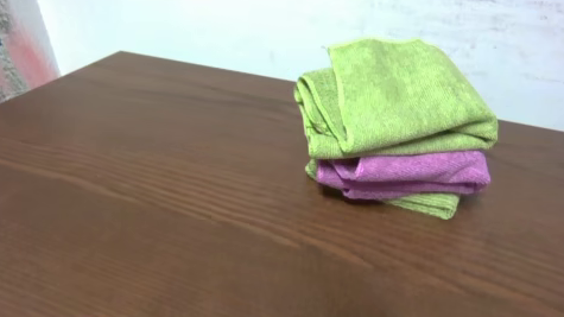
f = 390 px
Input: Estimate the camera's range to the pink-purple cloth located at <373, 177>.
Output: About 32.3 centimeters
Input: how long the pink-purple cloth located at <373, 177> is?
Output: About 14.6 centimeters
